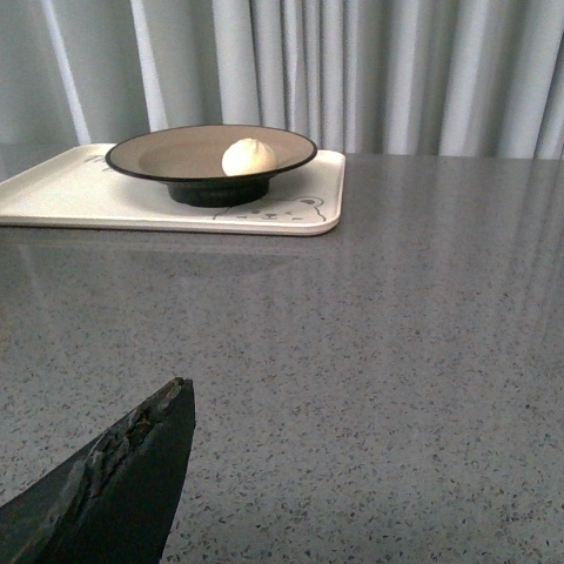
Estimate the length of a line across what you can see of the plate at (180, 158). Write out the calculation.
Actual span ≈ 18.9 cm
Edges: (109, 165), (302, 165)
Span in pixels = 302 − 109 = 193 px
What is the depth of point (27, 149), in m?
0.702
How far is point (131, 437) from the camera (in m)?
0.077
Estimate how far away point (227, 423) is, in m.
0.240
